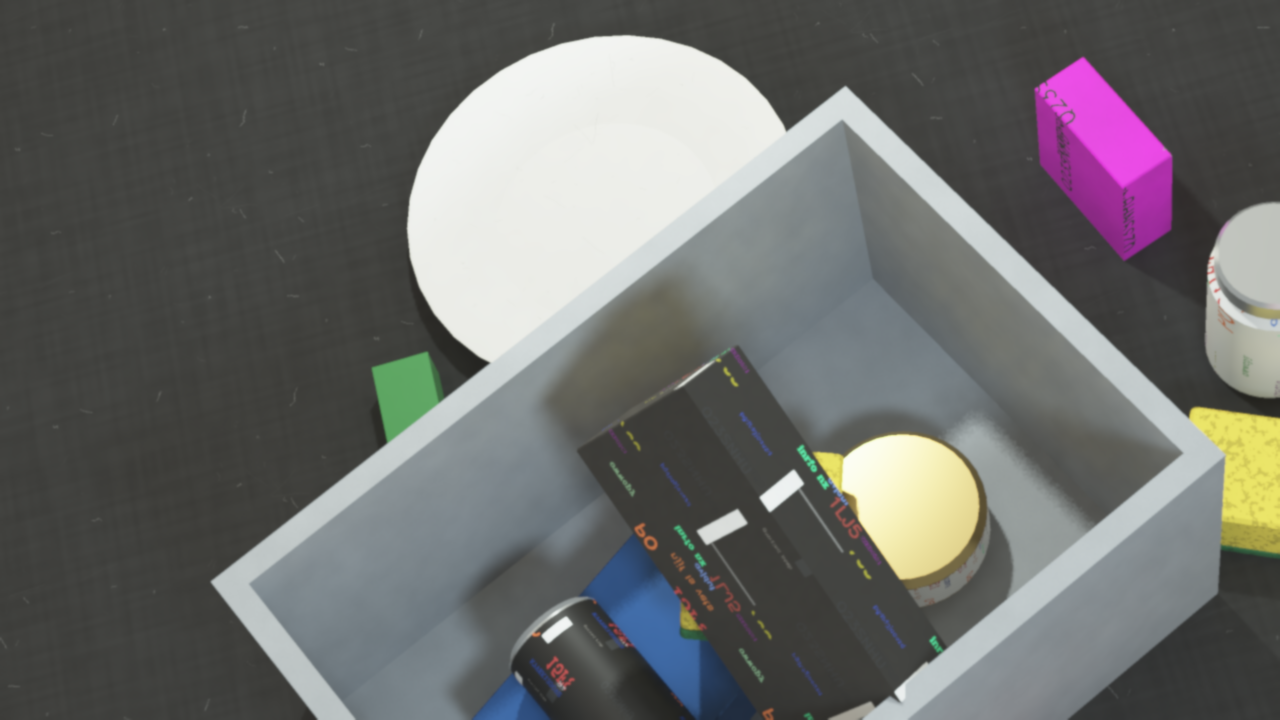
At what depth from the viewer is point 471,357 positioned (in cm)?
151.2

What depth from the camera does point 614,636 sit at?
1.34 meters

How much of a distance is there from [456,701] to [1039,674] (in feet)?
1.01

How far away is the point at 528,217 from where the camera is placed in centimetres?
153.9

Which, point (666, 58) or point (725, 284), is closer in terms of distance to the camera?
point (725, 284)

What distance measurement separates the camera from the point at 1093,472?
4.533ft

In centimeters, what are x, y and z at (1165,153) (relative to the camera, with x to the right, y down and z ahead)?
(26.2, -10.3, 140.8)

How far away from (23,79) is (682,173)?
0.40m

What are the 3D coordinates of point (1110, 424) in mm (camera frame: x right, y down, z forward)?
(218, 30, 1305)

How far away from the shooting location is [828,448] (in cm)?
145.2

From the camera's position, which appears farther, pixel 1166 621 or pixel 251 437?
pixel 251 437

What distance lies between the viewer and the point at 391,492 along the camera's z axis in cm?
131.3

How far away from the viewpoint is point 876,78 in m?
1.55

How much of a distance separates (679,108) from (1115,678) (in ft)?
1.31

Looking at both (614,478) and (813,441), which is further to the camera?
(813,441)

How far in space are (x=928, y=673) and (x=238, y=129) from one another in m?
0.58

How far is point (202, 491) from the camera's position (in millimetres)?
1504

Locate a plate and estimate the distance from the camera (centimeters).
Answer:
(570,176), 154.6 centimeters
